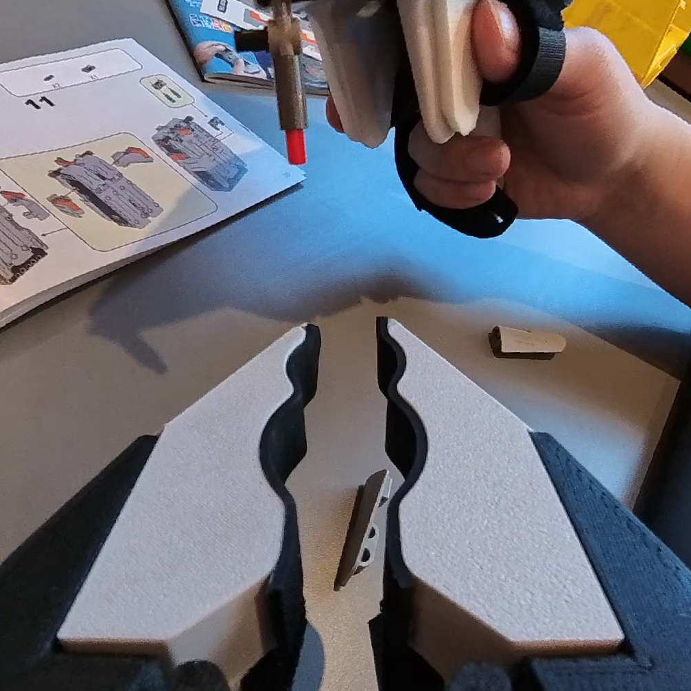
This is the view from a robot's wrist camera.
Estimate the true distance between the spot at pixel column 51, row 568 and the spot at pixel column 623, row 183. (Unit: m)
approx. 0.259m
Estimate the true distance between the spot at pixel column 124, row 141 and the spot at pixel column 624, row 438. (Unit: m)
approx. 0.268m
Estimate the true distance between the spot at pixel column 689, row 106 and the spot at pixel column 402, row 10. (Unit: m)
approx. 0.599m
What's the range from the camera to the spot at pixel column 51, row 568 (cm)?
approx. 7.1cm
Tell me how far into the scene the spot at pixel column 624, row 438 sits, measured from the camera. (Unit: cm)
approx. 25.5cm
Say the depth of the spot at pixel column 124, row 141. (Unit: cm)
approx. 25.8cm
